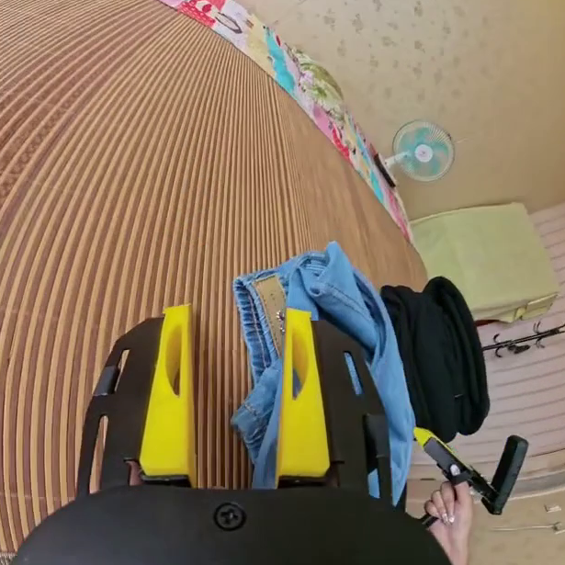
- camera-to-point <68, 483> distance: 3.2 in.
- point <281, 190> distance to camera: 14.4 in.
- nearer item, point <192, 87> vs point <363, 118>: Point <192, 87>.
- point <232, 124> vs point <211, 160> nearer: Point <211, 160>.
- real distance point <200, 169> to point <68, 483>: 11.2 in.
